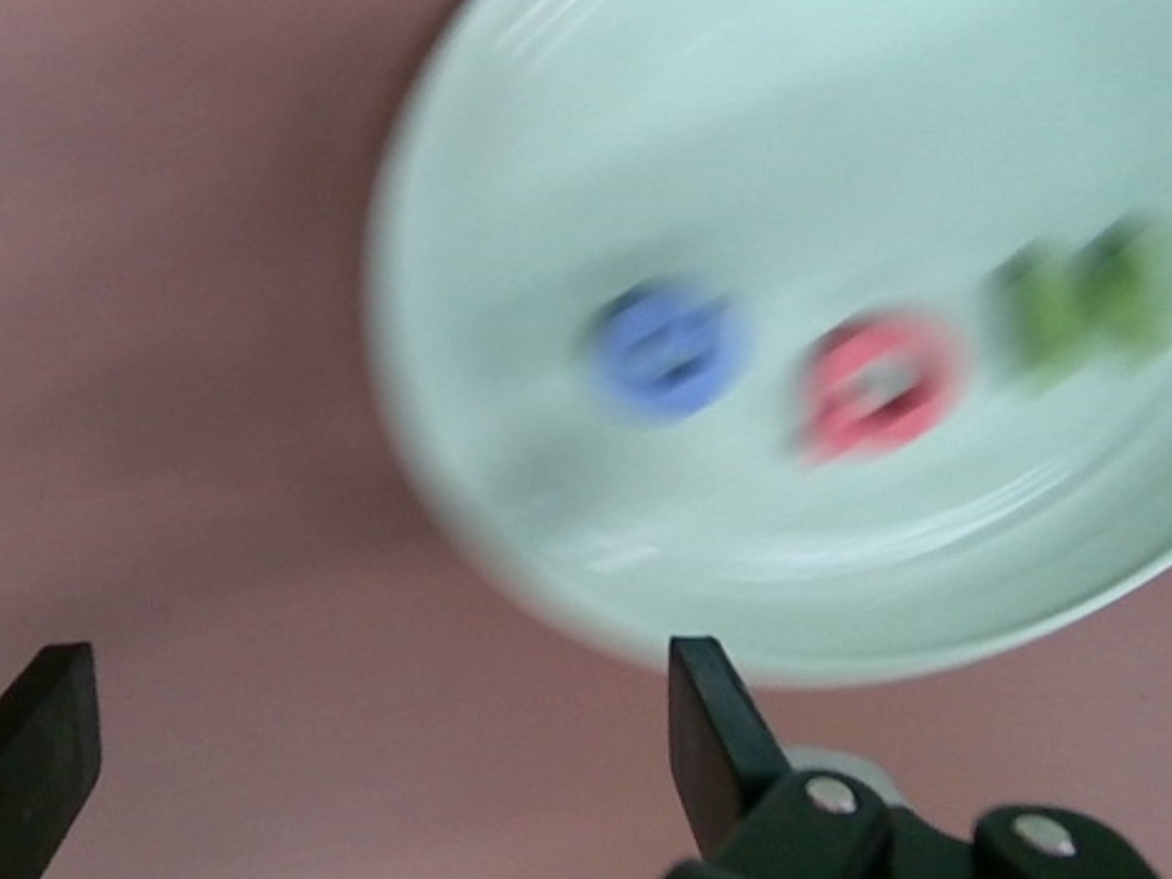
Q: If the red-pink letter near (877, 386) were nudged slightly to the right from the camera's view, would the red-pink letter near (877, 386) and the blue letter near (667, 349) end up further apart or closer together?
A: further apart
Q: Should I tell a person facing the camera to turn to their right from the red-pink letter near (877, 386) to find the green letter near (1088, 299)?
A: no
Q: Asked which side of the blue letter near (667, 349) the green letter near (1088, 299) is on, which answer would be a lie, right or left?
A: left
